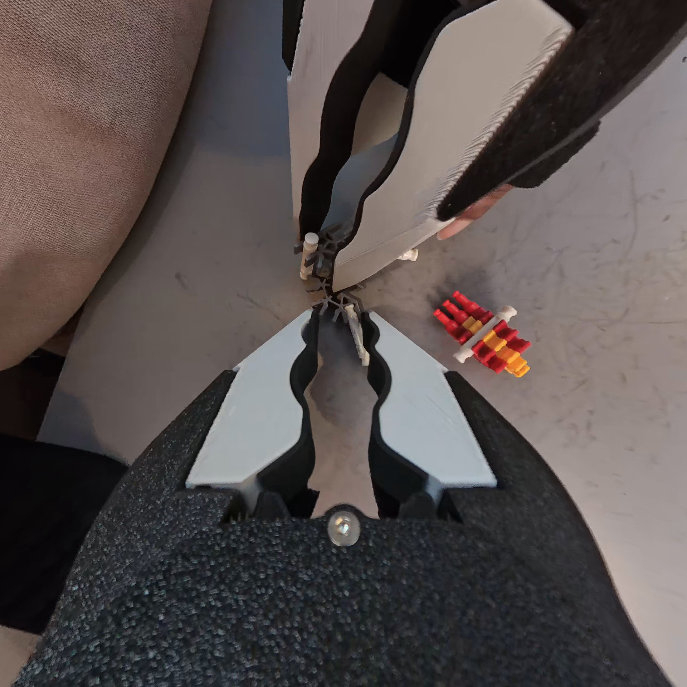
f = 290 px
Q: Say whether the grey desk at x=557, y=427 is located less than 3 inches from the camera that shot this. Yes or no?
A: no
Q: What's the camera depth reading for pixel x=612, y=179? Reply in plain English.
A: Depth: 5.2 inches.
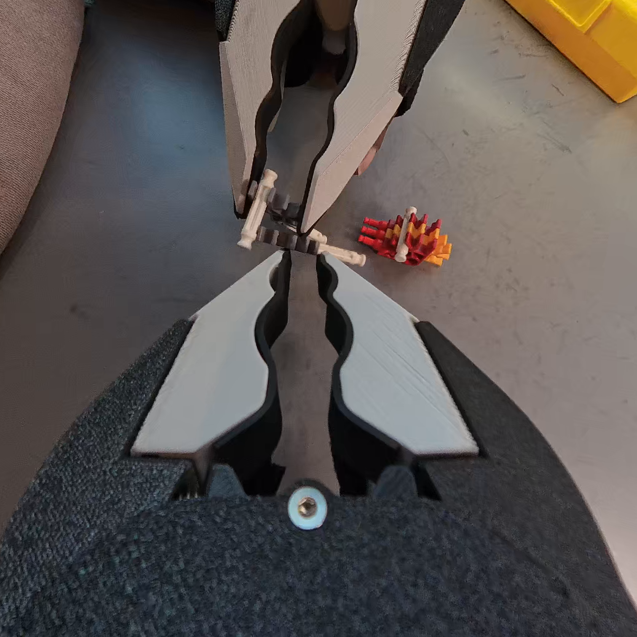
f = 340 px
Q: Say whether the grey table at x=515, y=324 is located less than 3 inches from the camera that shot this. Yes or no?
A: no
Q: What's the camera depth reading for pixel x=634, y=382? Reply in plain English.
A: Depth: 7.7 inches.
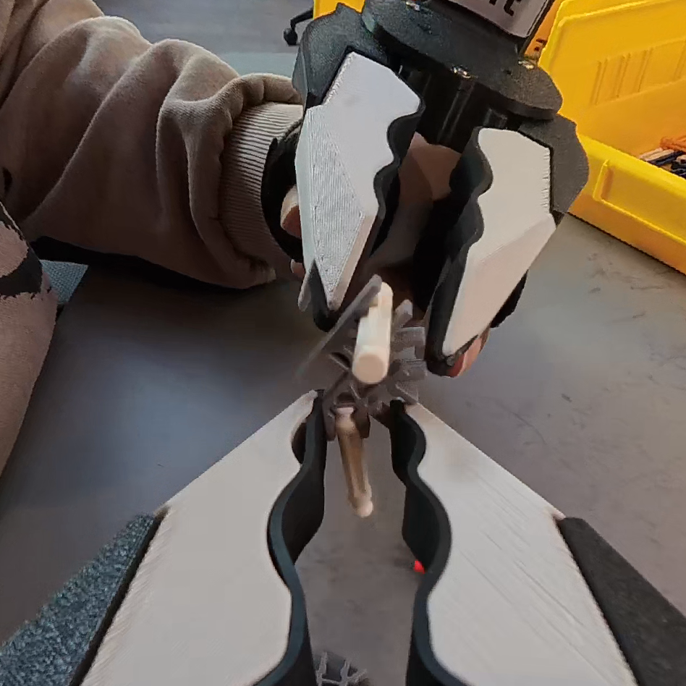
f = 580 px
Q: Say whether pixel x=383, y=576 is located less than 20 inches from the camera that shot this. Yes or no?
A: yes
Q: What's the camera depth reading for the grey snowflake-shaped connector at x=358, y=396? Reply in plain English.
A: Depth: 5.0 inches.
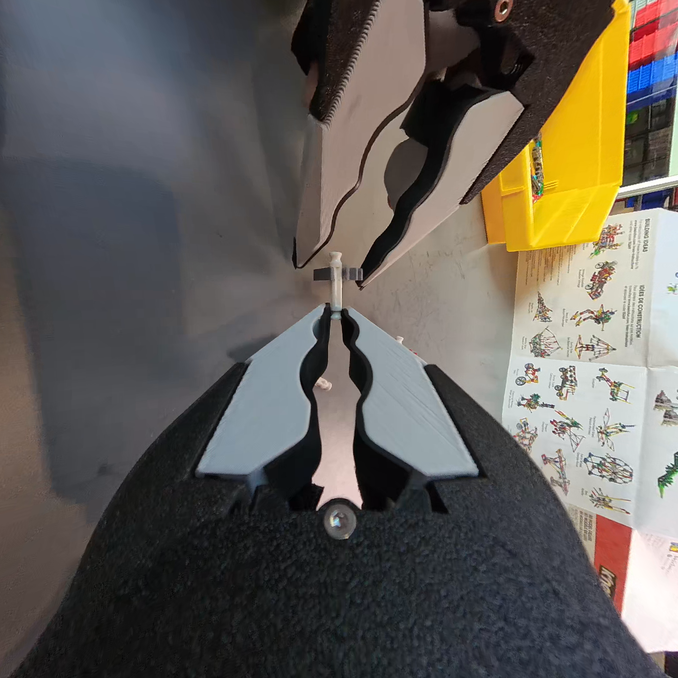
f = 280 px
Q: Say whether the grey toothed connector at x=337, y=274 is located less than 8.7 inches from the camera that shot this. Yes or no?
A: yes
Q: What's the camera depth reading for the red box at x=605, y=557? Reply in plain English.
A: Depth: 13.9 inches.
